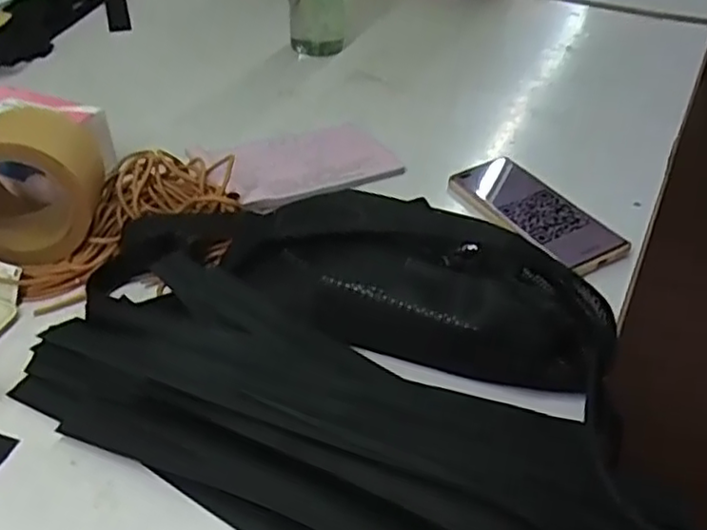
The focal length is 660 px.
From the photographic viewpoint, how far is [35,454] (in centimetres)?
40.7

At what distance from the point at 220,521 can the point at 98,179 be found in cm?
31.9

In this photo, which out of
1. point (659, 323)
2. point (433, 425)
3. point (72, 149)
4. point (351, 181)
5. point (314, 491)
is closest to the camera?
point (314, 491)

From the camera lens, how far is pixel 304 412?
0.425m

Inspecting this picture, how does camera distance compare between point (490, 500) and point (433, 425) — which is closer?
point (490, 500)

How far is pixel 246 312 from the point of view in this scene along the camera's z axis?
1.580ft

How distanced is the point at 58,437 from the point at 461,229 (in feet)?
1.103

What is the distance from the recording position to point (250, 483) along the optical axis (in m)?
0.383

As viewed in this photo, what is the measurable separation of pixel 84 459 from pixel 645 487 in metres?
1.822

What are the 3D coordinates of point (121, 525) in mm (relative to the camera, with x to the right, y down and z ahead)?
(-133, 149, 377)

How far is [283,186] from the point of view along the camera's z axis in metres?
0.615

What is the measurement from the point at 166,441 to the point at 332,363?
12.2cm

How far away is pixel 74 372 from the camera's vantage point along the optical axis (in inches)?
17.32

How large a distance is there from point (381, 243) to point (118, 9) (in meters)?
0.678

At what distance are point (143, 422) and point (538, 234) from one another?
36.5 cm

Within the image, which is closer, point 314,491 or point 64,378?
point 314,491

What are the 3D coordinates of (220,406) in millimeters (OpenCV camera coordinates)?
(-84, 89, 415)

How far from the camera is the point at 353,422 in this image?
426 millimetres

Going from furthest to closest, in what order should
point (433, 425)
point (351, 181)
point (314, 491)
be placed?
1. point (351, 181)
2. point (433, 425)
3. point (314, 491)

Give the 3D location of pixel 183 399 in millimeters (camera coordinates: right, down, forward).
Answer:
(-108, 85, 416)

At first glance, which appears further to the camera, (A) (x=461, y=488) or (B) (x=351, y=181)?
(B) (x=351, y=181)

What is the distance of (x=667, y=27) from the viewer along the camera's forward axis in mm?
1018

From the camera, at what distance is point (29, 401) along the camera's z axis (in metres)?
0.435
